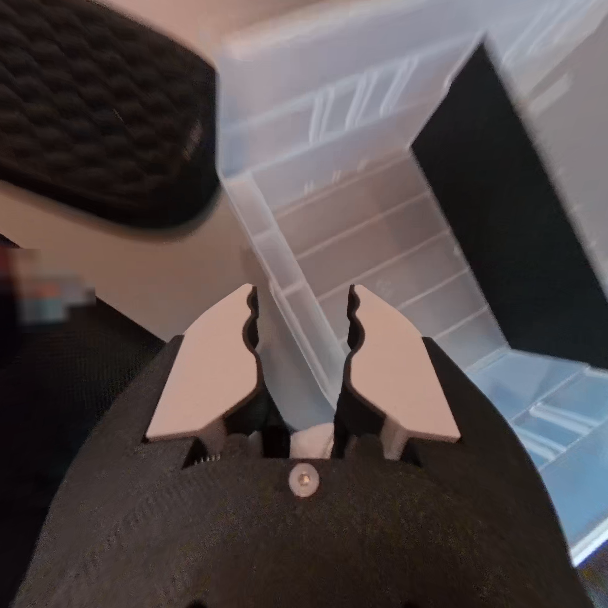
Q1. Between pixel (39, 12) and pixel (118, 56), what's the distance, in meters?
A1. about 0.048 m

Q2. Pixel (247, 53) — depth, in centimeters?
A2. about 8.6 cm

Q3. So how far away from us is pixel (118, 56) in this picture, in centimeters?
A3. about 15.7 cm

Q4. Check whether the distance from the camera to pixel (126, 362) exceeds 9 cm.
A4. yes

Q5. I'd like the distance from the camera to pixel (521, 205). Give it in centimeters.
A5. about 14.9 cm

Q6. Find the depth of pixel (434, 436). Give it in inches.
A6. about 2.4 in

